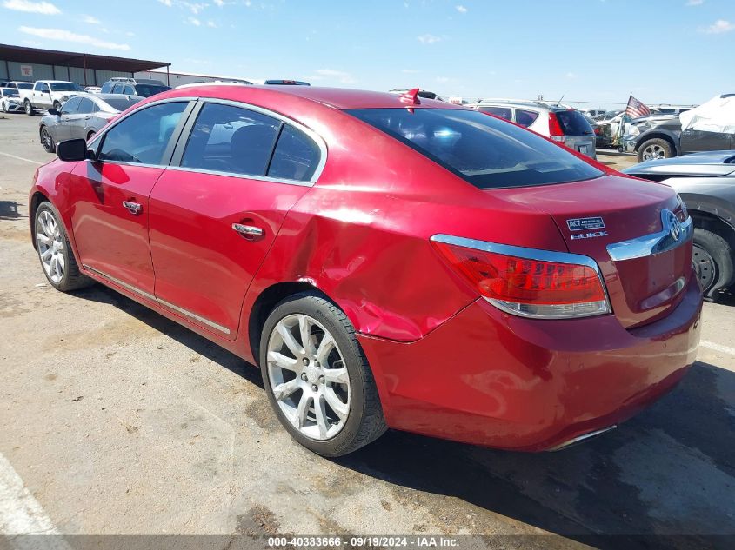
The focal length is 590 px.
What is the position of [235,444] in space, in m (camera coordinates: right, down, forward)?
(-0.63, 0.81, 2.82)

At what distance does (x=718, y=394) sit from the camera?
3.52 metres

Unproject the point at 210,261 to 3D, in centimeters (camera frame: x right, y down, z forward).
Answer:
(-80, -7, 302)

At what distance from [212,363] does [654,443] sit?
2528 mm

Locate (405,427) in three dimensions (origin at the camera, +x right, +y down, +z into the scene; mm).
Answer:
(156, 621, 2398)

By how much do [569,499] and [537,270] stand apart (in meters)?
1.15

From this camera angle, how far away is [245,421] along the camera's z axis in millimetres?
3018

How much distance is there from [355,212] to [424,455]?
48.6 inches

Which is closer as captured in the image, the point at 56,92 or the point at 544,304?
the point at 544,304

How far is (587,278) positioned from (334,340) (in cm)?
103

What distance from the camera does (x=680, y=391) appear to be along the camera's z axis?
355 cm

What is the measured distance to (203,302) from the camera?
3158 mm

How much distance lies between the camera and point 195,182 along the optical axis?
3.15m

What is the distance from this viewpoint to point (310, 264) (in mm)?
2516

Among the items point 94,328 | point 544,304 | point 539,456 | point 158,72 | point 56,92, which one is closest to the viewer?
point 544,304

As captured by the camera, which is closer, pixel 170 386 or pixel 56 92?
pixel 170 386

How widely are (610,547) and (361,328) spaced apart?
4.17 feet

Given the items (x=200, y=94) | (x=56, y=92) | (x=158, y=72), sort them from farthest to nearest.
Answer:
1. (x=158, y=72)
2. (x=56, y=92)
3. (x=200, y=94)

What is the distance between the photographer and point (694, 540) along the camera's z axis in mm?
2318

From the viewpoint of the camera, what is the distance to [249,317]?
2.89 metres

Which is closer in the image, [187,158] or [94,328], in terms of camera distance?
[187,158]

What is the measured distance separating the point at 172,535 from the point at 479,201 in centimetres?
171

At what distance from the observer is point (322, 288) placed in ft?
8.12
